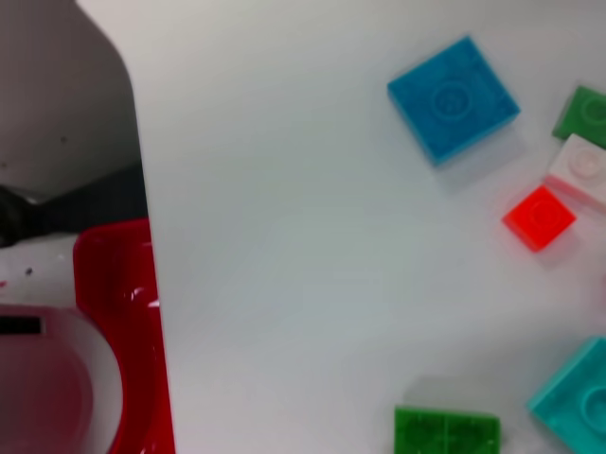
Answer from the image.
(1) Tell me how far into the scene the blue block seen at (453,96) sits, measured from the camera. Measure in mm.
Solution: Roughly 193mm
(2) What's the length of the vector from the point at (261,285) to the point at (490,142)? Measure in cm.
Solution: Roughly 9.3cm
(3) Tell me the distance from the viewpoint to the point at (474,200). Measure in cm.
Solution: Roughly 19.5cm
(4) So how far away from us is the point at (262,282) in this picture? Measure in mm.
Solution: Roughly 199mm
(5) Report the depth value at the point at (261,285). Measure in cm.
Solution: Roughly 19.9cm
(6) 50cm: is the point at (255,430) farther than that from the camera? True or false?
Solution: False
